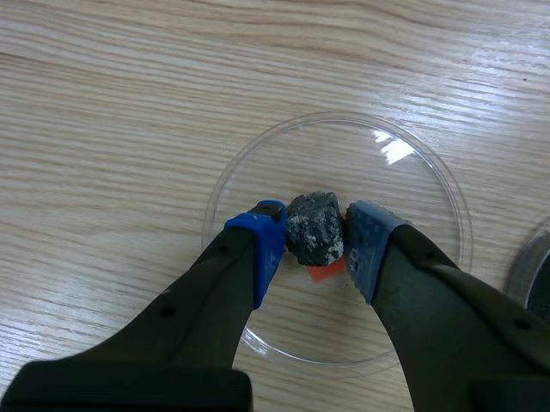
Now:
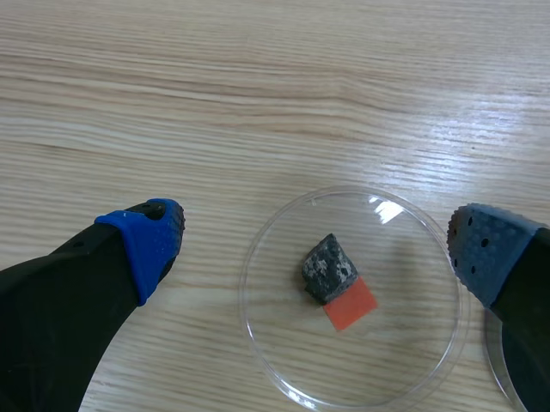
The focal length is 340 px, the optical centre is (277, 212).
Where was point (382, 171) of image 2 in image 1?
[406, 104]
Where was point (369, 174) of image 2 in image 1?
[389, 108]
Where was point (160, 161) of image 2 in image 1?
[130, 79]
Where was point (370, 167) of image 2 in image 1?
[391, 99]
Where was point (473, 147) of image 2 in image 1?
[524, 78]
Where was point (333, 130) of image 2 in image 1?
[349, 48]
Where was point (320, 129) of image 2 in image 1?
[333, 45]
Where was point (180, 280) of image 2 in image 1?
[156, 224]
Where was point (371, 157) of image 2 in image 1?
[393, 85]
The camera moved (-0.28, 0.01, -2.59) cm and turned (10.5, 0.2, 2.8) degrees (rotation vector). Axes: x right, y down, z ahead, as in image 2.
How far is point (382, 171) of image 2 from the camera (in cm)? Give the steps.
Match in image 1: (406, 104)
Lens distortion: small
Corrected for the turn = (406, 104) rotated by (-10.5, -0.2, -2.8) degrees = (396, 164)
Shift in x = 396 - 382 = 14 px
Pixels from centre = 396 - 277 = 119 px
Depth = (focal length · move right - pixels from centre · move ahead) / shift = (340 · (-0.28) - 119 · (-2.59)) / 14 = (-95.2 - (-308.21)) / 14 = 213.01 / 14 = 15.2 cm
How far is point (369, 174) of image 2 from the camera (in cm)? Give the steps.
Match in image 1: (389, 108)
Lens distortion: small
Corrected for the turn = (389, 108) rotated by (-10.5, -0.2, -2.8) degrees = (380, 168)
Shift in x = 380 - 369 = 11 px
Pixels from centre = 380 - 277 = 103 px
Depth = (focal length · move right - pixels from centre · move ahead) / shift = (340 · (-0.28) - 103 · (-2.59)) / 11 = (-95.2 - (-266.77)) / 11 = 171.57 / 11 = 15.6 cm
